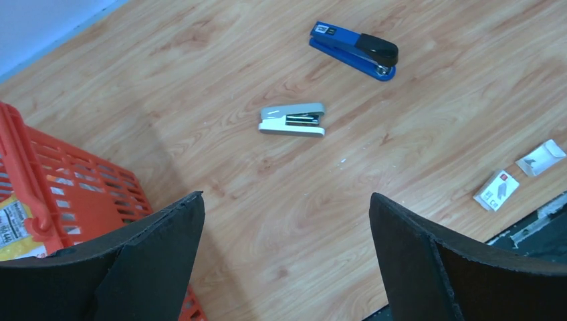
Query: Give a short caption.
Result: Robot gripper above a wooden surface
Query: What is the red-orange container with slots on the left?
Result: Basket
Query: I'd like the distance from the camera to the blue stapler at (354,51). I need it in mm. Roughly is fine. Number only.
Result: 451
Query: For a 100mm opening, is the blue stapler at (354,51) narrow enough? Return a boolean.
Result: True
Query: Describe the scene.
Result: Two dark gripper fingers reach over a wood-grain surface with a blue stapler and a smaller grey and white stapler on it. A red-orange slotted basket stands at the left, and two small white items lie at the right near a dark green object.
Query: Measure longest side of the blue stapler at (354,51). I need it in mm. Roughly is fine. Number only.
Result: 146
